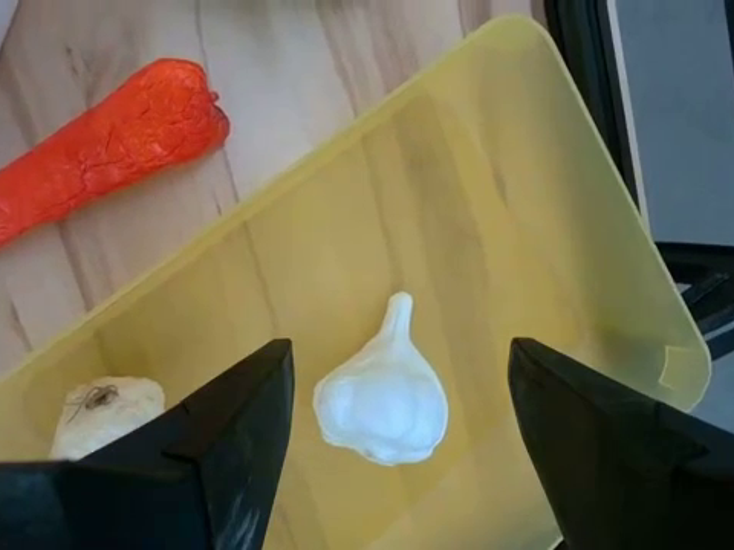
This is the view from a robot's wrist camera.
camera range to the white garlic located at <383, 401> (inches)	8
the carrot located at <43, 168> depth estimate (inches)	7
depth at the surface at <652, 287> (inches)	9
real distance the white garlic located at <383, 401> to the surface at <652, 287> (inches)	5
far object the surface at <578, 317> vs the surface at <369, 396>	surface at <578, 317>
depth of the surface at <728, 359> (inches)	62
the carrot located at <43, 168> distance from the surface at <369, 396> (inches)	6
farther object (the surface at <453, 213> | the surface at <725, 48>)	surface at <725, 48>
